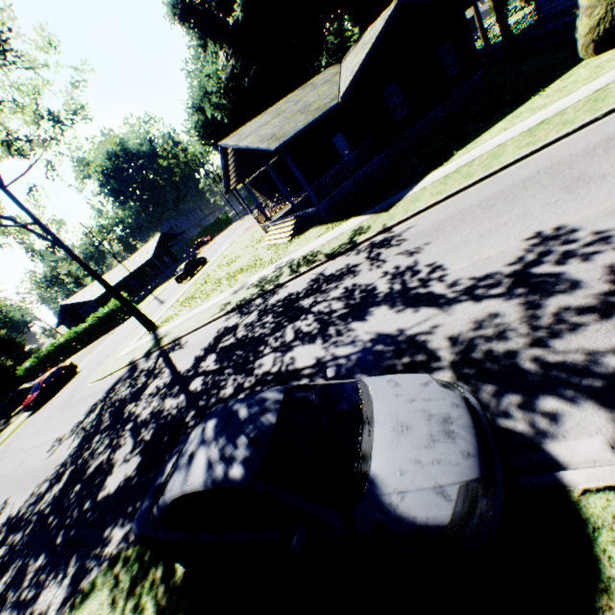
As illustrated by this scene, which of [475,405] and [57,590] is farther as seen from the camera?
[57,590]

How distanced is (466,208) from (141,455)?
1131cm

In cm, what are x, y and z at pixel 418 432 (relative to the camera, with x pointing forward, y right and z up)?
(309, 112, -126)

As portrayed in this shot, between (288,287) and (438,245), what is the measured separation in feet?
19.9

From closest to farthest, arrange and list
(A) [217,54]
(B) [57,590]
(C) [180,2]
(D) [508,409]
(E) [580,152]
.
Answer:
(D) [508,409], (B) [57,590], (E) [580,152], (C) [180,2], (A) [217,54]

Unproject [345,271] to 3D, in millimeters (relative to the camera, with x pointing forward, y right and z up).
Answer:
(10148, 1253, 1189)

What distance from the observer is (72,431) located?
14.3 metres

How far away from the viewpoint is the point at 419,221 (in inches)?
385

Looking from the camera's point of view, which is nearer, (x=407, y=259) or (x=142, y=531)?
(x=142, y=531)

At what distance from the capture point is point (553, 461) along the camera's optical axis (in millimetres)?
3148

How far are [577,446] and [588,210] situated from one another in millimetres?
4724

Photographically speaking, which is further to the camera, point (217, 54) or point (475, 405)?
point (217, 54)

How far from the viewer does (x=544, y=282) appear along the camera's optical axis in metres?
4.97

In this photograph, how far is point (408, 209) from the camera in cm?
1086

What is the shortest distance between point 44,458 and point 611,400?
18.9 metres

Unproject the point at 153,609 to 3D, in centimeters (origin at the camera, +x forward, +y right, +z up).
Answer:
(440, -221, -432)

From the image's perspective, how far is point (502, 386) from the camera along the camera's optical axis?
405cm

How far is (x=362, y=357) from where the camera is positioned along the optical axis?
6172mm

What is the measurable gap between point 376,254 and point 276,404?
704 cm

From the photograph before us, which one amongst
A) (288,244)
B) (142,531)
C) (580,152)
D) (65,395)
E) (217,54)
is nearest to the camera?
(142,531)

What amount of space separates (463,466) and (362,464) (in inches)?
36.1

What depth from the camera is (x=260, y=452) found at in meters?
3.38

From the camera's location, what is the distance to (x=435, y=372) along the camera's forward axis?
486 centimetres
